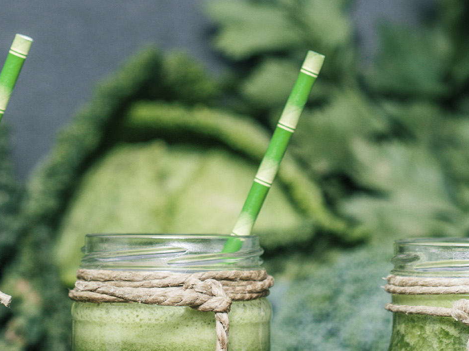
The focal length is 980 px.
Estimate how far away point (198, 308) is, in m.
0.335
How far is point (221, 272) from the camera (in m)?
0.343
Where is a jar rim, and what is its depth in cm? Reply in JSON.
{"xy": [171, 252], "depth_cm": 34.6}
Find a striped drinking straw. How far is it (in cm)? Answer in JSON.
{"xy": [277, 150], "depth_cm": 35.8}
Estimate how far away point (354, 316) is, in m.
0.497
